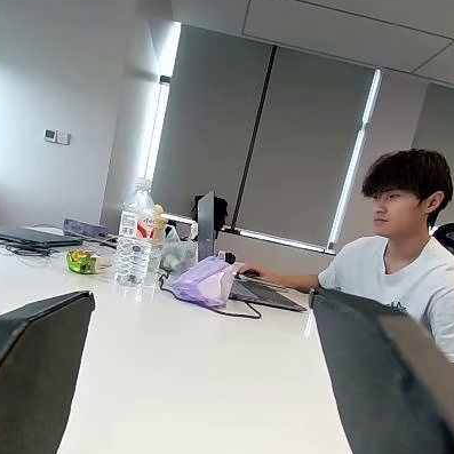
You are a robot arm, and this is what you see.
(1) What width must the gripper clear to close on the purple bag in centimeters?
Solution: 9.7 cm wide.
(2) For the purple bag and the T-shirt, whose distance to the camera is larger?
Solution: It's the T-shirt.
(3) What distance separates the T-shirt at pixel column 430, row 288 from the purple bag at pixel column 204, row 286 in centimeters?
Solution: It comes to 65.6 cm.
